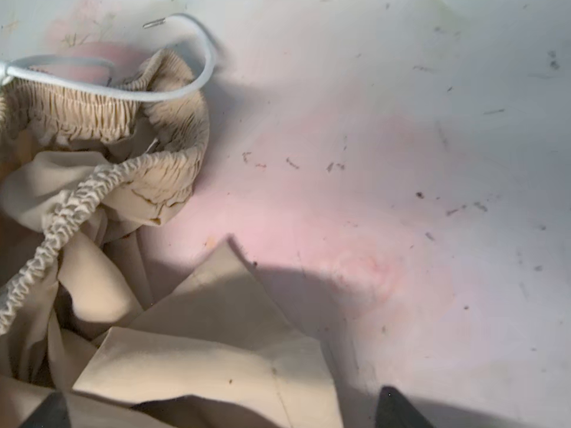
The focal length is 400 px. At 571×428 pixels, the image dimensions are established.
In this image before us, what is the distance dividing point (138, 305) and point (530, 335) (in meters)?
0.193

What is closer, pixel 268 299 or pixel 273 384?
pixel 273 384

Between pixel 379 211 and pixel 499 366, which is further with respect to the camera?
pixel 379 211

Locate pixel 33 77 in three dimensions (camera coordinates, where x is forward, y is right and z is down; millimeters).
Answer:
(189, -135, -68)

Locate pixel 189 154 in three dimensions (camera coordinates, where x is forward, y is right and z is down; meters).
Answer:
(0.215, -0.054, -0.031)

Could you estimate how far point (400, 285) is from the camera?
21.7 cm

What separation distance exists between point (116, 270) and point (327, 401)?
0.411 ft

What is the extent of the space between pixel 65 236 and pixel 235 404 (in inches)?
4.28

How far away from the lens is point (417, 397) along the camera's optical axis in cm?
20.8

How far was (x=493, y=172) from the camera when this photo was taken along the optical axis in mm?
214

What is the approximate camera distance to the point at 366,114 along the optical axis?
0.772 ft

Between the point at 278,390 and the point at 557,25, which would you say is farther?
the point at 557,25

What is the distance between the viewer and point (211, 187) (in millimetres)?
253

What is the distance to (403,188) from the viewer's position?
224 mm

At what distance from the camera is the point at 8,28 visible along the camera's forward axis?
0.346 meters

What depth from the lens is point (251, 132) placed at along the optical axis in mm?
252

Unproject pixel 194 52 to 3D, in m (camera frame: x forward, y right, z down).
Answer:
(0.276, -0.067, -0.110)

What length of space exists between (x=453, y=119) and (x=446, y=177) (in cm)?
2.9

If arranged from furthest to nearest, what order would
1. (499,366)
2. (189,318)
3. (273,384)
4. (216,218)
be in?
1. (216,218)
2. (189,318)
3. (499,366)
4. (273,384)

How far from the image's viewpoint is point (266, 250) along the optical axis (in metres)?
0.237

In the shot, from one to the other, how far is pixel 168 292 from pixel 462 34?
8.64 inches

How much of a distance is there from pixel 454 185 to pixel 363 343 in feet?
0.286

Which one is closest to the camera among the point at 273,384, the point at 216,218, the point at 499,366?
the point at 273,384
